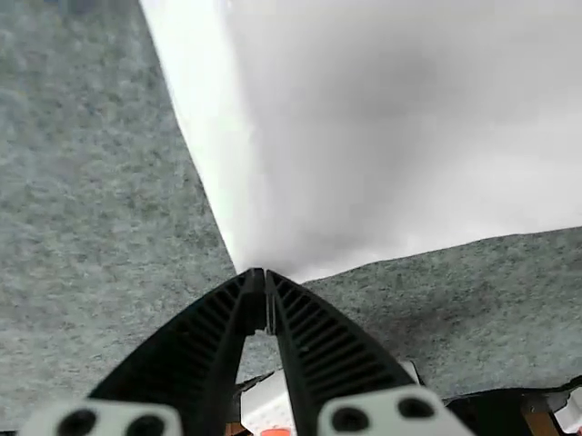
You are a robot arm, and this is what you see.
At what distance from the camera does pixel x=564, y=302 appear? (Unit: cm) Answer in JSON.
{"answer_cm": 21.1}
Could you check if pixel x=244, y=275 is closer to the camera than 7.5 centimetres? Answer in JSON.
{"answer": false}
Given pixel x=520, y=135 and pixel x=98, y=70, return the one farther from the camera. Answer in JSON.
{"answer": "pixel x=520, y=135"}
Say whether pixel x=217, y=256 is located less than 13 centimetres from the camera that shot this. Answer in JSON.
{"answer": false}
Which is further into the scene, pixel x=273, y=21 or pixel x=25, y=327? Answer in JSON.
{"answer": "pixel x=25, y=327"}
